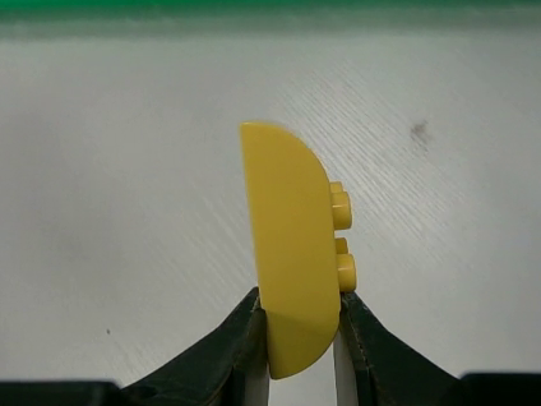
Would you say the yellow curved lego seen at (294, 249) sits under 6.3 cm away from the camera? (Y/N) N
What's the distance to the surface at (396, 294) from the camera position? 29.2 cm
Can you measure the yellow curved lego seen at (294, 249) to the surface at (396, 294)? 19.1 cm
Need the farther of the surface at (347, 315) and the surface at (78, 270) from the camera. the surface at (78, 270)
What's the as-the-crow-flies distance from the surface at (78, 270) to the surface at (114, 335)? 5.2 cm
